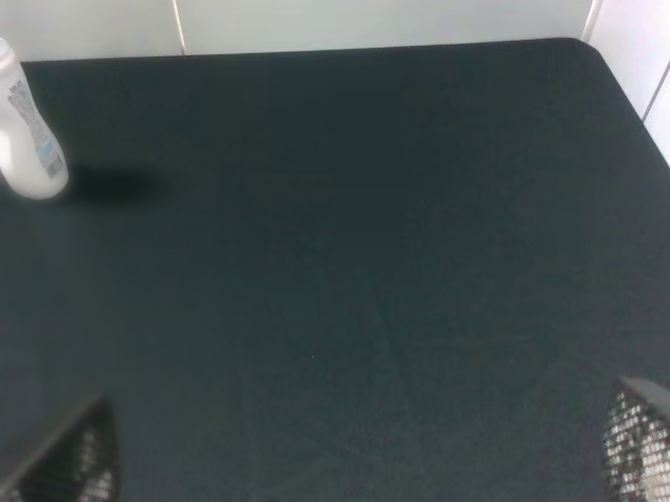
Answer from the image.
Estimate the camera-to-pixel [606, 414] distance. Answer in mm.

393 mm.

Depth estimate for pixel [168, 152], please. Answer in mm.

541 mm.

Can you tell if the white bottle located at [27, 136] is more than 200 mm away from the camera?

Yes.

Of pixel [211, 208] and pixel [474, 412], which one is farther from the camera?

Pixel [211, 208].

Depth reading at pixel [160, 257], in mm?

468 mm.

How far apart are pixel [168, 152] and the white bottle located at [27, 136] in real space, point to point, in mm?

115 mm.

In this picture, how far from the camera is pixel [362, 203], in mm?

508 mm.

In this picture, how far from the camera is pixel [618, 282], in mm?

461 mm.

